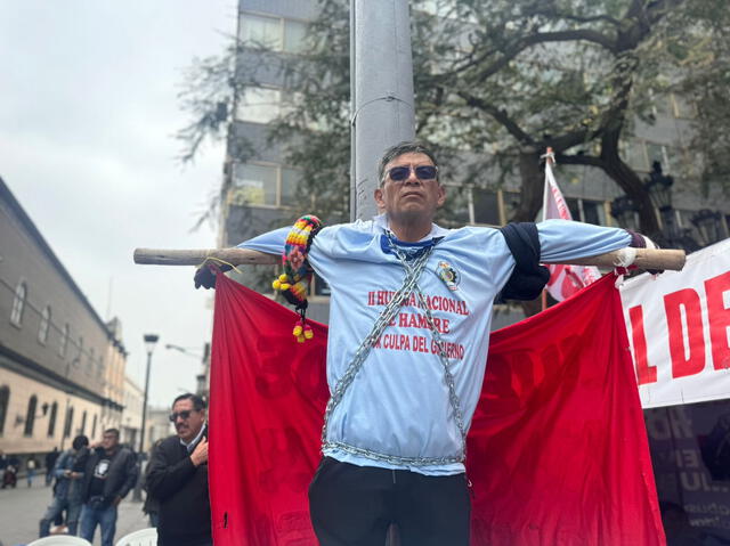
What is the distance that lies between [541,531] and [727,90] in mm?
8688

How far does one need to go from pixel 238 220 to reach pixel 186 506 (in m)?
12.0

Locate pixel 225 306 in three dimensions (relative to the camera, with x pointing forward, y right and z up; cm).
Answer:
(257, -61, -14)

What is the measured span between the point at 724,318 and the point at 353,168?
2.65 metres

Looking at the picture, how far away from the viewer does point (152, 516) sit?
20.7 ft

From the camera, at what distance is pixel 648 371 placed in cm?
441

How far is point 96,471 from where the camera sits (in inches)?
319

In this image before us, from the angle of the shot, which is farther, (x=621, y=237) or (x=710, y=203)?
(x=710, y=203)

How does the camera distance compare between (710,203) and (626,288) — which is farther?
(710,203)

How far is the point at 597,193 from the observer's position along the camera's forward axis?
1777 centimetres

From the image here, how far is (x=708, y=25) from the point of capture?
803 centimetres

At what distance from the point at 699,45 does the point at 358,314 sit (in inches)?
285

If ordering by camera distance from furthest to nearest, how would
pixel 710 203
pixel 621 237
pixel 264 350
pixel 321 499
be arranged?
pixel 710 203
pixel 264 350
pixel 621 237
pixel 321 499

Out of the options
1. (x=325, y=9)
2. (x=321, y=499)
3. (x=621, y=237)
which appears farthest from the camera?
(x=325, y=9)

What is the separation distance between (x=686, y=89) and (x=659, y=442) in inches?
218

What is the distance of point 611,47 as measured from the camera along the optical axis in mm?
9492

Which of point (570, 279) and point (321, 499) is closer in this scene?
point (321, 499)

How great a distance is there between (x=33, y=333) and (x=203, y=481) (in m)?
31.7

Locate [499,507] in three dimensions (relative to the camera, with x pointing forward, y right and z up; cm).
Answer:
(246, 56, -98)

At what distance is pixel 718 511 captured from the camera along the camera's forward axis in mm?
5195

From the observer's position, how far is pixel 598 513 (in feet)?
7.64

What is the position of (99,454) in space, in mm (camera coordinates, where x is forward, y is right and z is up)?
(8406, -3790, -2592)

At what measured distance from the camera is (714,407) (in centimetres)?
541
